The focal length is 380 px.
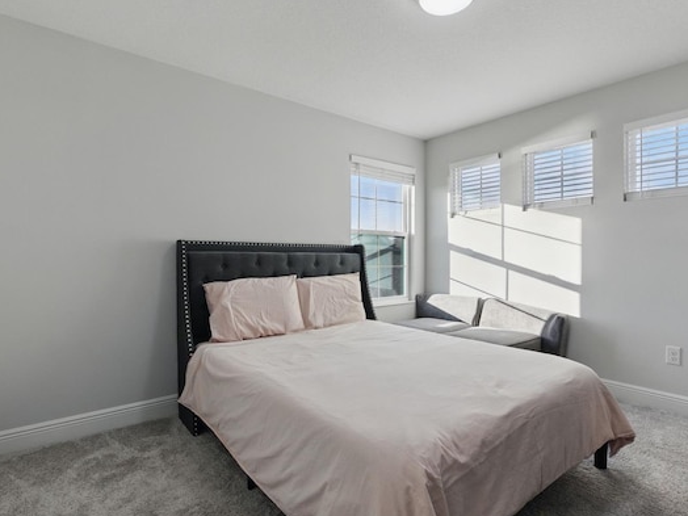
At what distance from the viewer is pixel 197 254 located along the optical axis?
109 inches

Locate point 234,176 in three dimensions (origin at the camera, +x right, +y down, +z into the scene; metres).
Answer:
(-0.86, -0.65, 3.09)

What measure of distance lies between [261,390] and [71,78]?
2296 millimetres

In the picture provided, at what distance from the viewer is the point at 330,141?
3665 mm

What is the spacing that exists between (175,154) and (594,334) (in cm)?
357

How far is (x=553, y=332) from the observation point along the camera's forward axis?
3078 millimetres

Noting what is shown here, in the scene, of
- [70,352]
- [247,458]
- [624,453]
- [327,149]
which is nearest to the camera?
[247,458]

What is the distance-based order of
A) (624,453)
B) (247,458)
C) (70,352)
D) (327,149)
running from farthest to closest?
1. (327,149)
2. (70,352)
3. (624,453)
4. (247,458)

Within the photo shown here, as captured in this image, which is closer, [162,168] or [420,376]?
[420,376]

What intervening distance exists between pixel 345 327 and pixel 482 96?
7.45 feet

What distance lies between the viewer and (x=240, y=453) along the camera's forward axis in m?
1.71

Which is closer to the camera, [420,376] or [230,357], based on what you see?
[420,376]

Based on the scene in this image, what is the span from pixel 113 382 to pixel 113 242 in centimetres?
93

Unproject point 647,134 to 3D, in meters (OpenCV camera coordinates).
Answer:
(2.30, -0.93, 2.75)

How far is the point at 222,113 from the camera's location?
3038 mm

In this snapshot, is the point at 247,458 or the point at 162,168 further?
the point at 162,168

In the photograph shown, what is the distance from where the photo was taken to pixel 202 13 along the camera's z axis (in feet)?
7.31

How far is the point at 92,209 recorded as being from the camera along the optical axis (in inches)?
100.0

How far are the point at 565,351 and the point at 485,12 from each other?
105 inches

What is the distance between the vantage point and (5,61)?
7.59 ft

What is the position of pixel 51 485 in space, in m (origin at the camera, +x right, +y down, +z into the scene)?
(-1.43, 1.12, 1.98)

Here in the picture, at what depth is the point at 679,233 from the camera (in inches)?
102

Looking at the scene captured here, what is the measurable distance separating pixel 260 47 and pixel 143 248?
156 centimetres
